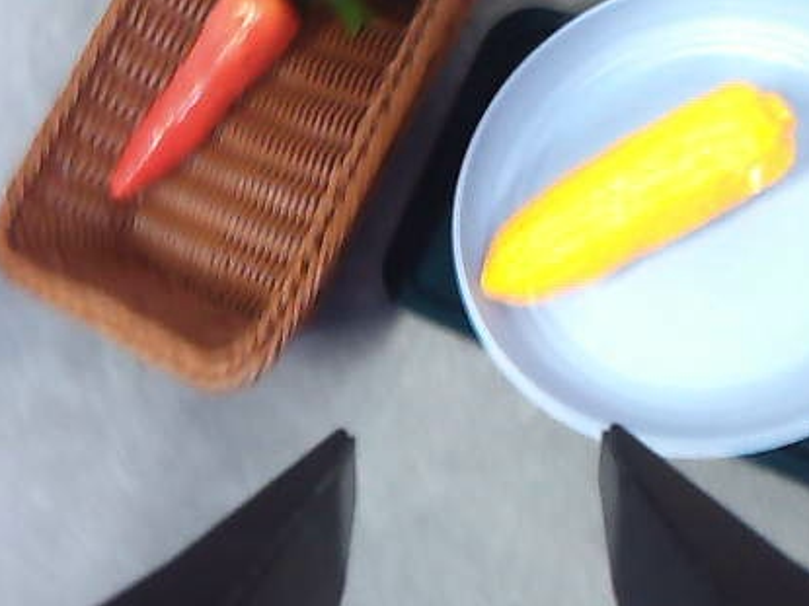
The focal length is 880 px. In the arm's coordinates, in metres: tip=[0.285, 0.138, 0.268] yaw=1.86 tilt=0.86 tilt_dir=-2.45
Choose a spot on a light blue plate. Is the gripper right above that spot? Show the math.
Light blue plate: at (769, 324)
Spot straight below the gripper: (742, 562)
Offset right in the image ~ 0.021 m
Offset up in the image ~ 0.085 m
Image right, in the arm's axes = (cos(yaw), sin(yaw)) = (cos(1.86), sin(1.86)) = (-0.285, 0.958)
Image up, in the arm's axes = (-sin(yaw), cos(yaw)) = (-0.958, -0.285)
Move = offset right * image right + offset up * image up = 0.021 * (-0.285, 0.958) + 0.085 * (-0.958, -0.285) = (-0.087, -0.004) m
Target = tip + move = (0.285, 0.138) + (-0.087, -0.004) = (0.198, 0.134) m
Distance to move = sqrt((-0.087)**2 + (-0.004)**2) = 0.087 m
Lined up (within 0.02 m)? 0.087 >= 0.02, so no
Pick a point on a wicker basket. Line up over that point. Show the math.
Wicker basket: at (201, 275)
Spot straight below the gripper: (742, 562)
Offset right in the image ~ -0.241 m
Offset up in the image ~ 0.135 m
Image right, in the arm's axes = (cos(yaw), sin(yaw)) = (cos(1.86), sin(1.86)) = (-0.285, 0.958)
Image up, in the arm's axes = (-sin(yaw), cos(yaw)) = (-0.958, -0.285)
Move = offset right * image right + offset up * image up = -0.241 * (-0.285, 0.958) + 0.135 * (-0.958, -0.285) = (-0.061, -0.269) m
Target = tip + move = (0.285, 0.138) + (-0.061, -0.269) = (0.224, -0.131) m
Distance to move = sqrt((-0.061)**2 + (-0.269)**2) = 0.276 m
Lined up before moving (within 0.02 m)? 0.276 >= 0.02, so no
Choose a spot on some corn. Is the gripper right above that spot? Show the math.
Corn: at (683, 170)
Spot straight below the gripper: (742, 562)
Offset right in the image ~ 0.002 m
Offset up in the image ~ 0.134 m
Image right, in the arm's axes = (cos(yaw), sin(yaw)) = (cos(1.86), sin(1.86)) = (-0.285, 0.958)
Image up, in the arm's axes = (-sin(yaw), cos(yaw)) = (-0.958, -0.285)
Move = offset right * image right + offset up * image up = 0.002 * (-0.285, 0.958) + 0.134 * (-0.958, -0.285) = (-0.129, -0.036) m
Target = tip + move = (0.285, 0.138) + (-0.129, -0.036) = (0.156, 0.102) m
Distance to move = sqrt((-0.129)**2 + (-0.036)**2) = 0.134 m
Lined up (within 0.02 m)? 0.134 >= 0.02, so no
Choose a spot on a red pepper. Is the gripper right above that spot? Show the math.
Red pepper: at (250, 28)
Spot straight below the gripper: (742, 562)
Offset right in the image ~ -0.197 m
Offset up in the image ~ 0.246 m
Image right, in the arm's axes = (cos(yaw), sin(yaw)) = (cos(1.86), sin(1.86)) = (-0.285, 0.958)
Image up, in the arm's axes = (-sin(yaw), cos(yaw)) = (-0.958, -0.285)
Move = offset right * image right + offset up * image up = -0.197 * (-0.285, 0.958) + 0.246 * (-0.958, -0.285) = (-0.180, -0.259) m
Target = tip + move = (0.285, 0.138) + (-0.180, -0.259) = (0.105, -0.121) m
Distance to move = sqrt((-0.180)**2 + (-0.259)**2) = 0.315 m
Lined up (within 0.02 m)? 0.315 >= 0.02, so no
